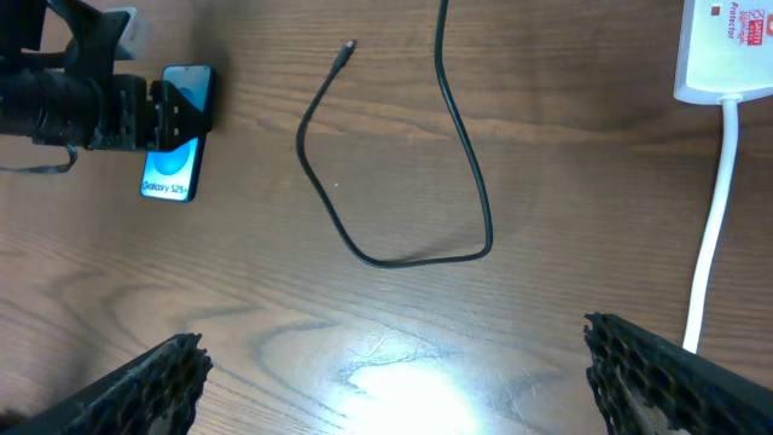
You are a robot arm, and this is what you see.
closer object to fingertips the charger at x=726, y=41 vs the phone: The charger
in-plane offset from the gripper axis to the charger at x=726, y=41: 23.8 cm to the right, then 6.9 cm up
